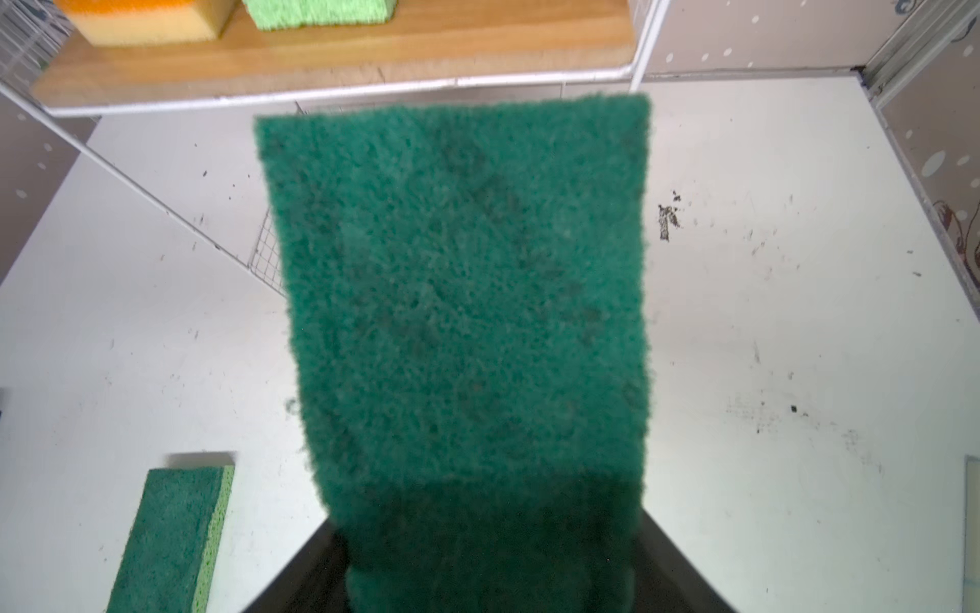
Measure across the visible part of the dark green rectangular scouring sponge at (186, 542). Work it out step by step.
Physical span ≈ 7.5 cm
Endpoints: (130, 531), (217, 549)
Apparent span = √((217 - 130)² + (549 - 531)²) = 89 px
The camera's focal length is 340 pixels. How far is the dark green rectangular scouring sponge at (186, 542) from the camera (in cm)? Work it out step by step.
Depth = focal length · physical span / apparent span = 340 · 7.5 / 89 = 28.7 cm
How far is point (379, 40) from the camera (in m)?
0.160
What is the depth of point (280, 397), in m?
0.357
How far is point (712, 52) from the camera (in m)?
0.490
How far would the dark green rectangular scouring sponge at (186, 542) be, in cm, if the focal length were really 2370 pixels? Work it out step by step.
Depth = focal length · physical span / apparent span = 2370 · 7.5 / 89 = 199.7 cm
